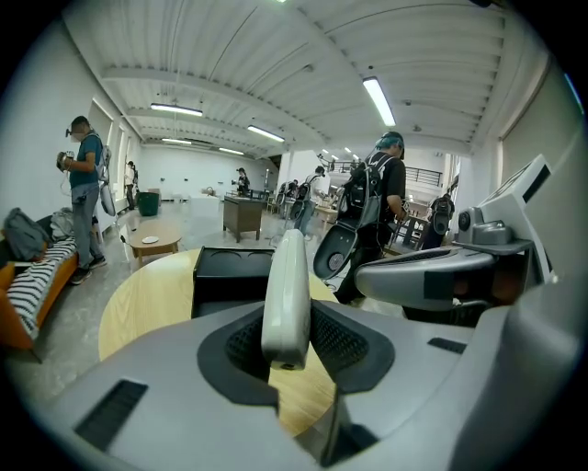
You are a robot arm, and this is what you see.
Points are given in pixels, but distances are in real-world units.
distance from point 211,209 to point 377,304 is roughly 14 ft
Point 315,126 has a depth from the camera of 11 ft.
From the lens, point 244,201 is about 8 ft away.
Relative to the camera, point 211,209 sits at a depth of 12 ft.
Measured from the camera, point 257,177 is 19 ft away.
Seen from the camera, point 377,304 lies at a depth of 5 ft.
Looking at point 346,346 and point 327,143, the one further back is point 327,143.
